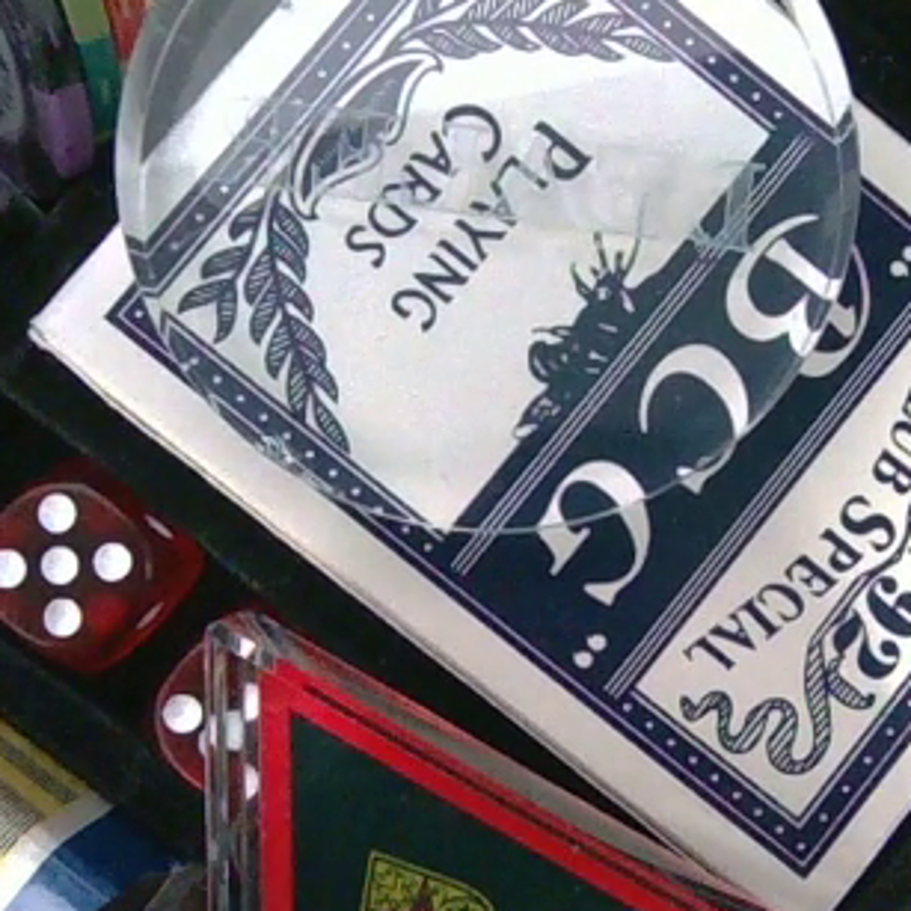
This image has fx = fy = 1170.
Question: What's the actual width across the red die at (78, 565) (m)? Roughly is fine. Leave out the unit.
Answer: 0.02

